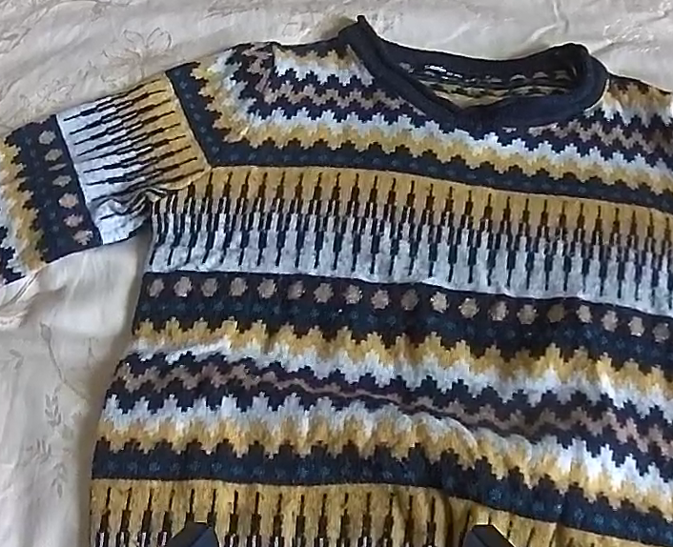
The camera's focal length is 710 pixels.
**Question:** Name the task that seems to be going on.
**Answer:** Probably folding or picking up clothing

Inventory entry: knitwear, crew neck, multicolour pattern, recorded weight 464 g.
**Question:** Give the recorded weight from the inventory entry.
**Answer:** 464 g

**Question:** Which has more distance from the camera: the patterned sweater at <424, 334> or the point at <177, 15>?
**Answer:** As for the point at <177, 15> and the patterned sweater at <424, 334>, the farther away is the point at <177, 15>.

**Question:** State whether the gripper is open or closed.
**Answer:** Open

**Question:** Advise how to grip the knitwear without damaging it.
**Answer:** Pinch gently, avoid snagging or stretching

